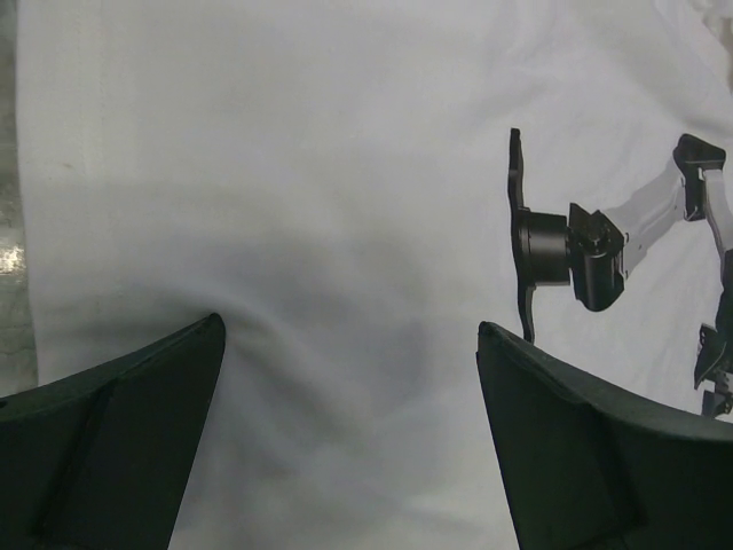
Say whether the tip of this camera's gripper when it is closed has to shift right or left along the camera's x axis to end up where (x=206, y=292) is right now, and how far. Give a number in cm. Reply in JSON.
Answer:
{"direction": "left", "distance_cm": 4.8}

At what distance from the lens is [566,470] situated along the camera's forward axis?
0.271 ft

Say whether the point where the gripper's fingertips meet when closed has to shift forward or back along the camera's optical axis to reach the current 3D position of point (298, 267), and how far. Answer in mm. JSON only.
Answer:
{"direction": "forward", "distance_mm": 21}

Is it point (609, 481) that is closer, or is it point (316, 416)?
point (609, 481)

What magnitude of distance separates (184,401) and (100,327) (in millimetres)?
41

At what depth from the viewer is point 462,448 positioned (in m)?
0.210

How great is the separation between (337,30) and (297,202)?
0.241ft

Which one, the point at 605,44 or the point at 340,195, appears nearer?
the point at 340,195

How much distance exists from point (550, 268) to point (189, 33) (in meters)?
0.201

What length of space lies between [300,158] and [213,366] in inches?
3.24

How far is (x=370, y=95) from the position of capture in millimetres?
187

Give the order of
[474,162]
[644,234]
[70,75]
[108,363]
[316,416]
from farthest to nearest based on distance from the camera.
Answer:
[644,234]
[474,162]
[316,416]
[70,75]
[108,363]

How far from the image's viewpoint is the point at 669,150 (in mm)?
310

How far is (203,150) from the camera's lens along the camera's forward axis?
0.153 metres

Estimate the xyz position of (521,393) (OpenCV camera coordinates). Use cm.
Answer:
(3.7, 2.7, 10.6)

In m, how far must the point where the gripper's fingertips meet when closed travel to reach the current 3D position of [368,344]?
0.038

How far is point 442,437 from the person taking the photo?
205mm

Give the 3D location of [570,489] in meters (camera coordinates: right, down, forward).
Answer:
(0.037, 0.039, 0.081)

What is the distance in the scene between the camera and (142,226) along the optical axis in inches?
5.64

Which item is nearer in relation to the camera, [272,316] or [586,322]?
[272,316]

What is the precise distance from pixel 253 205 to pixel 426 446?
12.8 centimetres

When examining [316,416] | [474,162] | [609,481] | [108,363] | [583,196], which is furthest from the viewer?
[583,196]

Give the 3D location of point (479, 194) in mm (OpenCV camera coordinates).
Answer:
(56, -41, 218)

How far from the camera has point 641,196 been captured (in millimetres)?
292

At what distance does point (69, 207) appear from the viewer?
133 mm

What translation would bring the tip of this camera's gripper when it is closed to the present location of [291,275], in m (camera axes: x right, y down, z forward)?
(-0.022, -0.019, 0.019)

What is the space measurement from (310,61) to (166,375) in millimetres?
129
